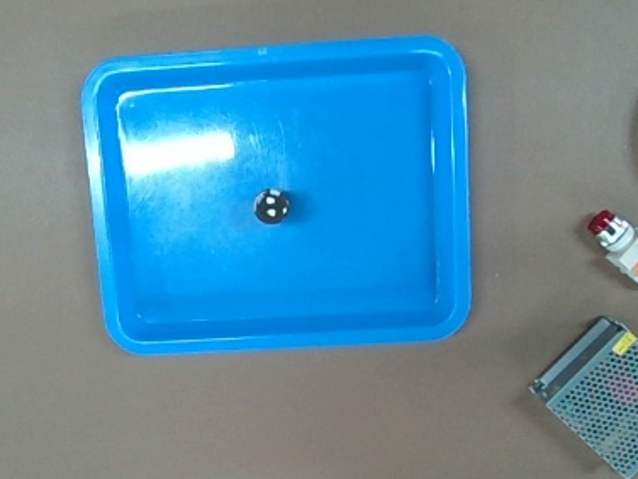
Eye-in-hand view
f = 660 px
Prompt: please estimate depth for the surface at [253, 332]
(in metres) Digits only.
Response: 0.603

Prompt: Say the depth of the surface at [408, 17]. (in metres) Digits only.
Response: 0.601

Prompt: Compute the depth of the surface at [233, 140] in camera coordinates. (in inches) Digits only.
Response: 23.9

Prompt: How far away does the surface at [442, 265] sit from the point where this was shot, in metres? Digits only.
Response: 0.607

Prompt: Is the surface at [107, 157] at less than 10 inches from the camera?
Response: No

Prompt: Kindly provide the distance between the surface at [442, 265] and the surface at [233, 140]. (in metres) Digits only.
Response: 0.223

